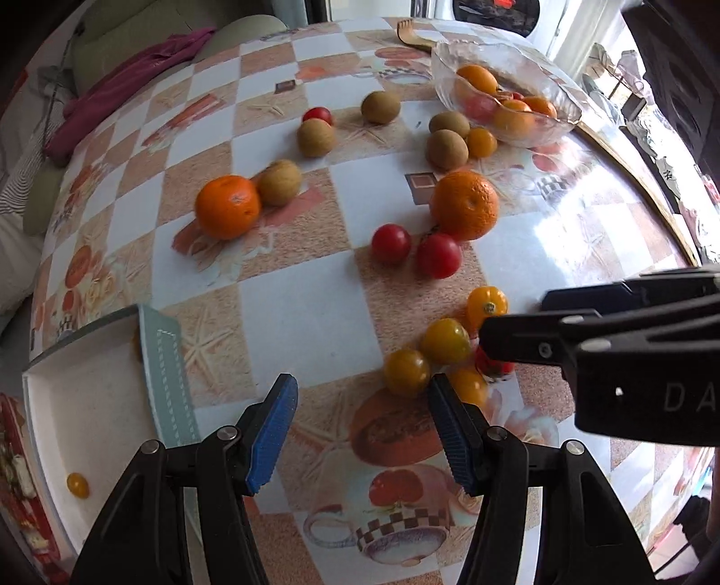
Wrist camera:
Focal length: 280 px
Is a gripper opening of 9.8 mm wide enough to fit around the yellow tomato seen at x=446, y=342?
nope
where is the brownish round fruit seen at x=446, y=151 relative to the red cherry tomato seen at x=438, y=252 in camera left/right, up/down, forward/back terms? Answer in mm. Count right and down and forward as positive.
(15, -68, 18)
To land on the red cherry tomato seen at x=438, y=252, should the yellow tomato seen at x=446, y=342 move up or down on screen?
up
